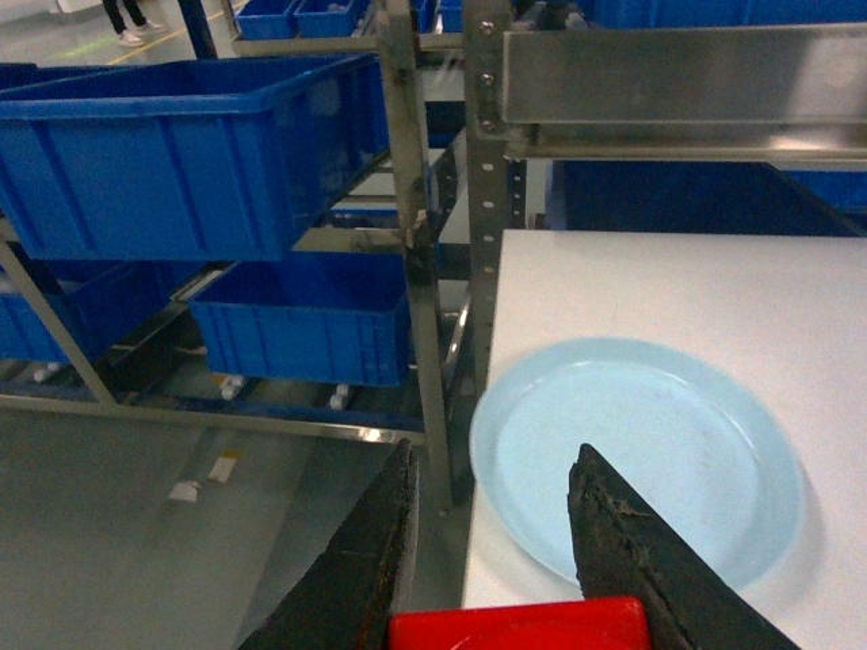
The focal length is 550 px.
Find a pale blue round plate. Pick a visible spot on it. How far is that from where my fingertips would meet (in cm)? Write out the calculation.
Where the fingertips would meet: pixel (491, 461), depth ≈ 10.1 cm
Pale blue round plate: pixel (637, 462), depth ≈ 33.2 cm
Ahead = object depth − fingertip depth = 33.2 − 10.1 = 23.1 cm
Right of the fingertips ≈ 11.0 cm
Down from the fingertips ≈ 5.3 cm
Straight-line distance = √(ahead² + right² + down²) = √(23.1² + 11.0² + 5.3²) = 26.1 cm
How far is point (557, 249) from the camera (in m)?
0.526
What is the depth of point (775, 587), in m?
0.275
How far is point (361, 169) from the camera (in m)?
0.899
